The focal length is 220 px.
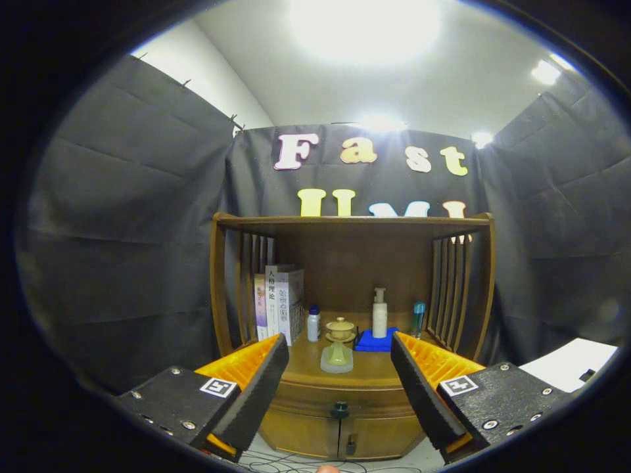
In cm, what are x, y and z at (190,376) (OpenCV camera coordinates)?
(-6.1, 7.2, 6.5)

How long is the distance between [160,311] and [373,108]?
10.317 feet

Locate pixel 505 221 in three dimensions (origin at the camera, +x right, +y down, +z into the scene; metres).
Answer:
(1.105, -0.123, 0.893)

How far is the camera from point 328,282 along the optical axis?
2.247ft

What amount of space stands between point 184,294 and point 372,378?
88.1cm

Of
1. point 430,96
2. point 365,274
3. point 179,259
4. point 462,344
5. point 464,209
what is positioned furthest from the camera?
point 430,96

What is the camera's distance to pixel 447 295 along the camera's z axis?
461 millimetres

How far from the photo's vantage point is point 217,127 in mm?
1206

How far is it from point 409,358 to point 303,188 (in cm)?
120.7

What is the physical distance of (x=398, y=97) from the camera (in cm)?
200.9

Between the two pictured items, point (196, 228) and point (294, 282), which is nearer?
point (294, 282)

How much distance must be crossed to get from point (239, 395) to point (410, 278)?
0.670 metres

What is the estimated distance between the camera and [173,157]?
2.826 feet

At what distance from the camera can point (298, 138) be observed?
4.333 ft

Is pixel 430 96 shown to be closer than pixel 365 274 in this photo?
No

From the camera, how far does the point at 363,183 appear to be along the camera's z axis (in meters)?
1.197

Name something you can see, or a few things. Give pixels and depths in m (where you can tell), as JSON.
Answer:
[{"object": "small dark round knob", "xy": [340, 410]}, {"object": "countertop", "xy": [371, 369], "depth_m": 0.388}]

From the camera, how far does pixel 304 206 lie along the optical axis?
119.3 cm
